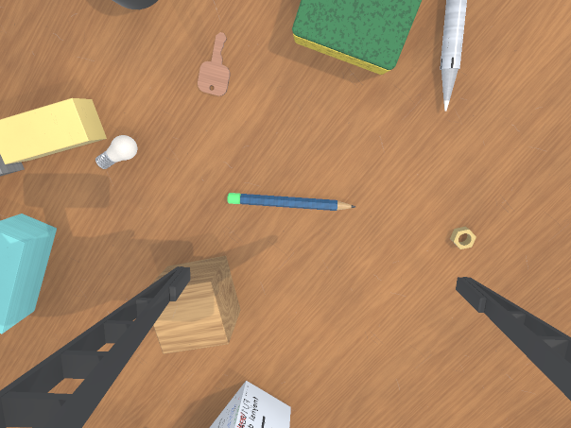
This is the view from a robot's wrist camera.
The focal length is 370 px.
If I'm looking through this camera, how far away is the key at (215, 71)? ~28.8 cm
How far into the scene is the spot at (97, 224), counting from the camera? ~33.1 cm
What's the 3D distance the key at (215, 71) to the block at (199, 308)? ~18.4 cm
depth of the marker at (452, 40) ~26.3 cm
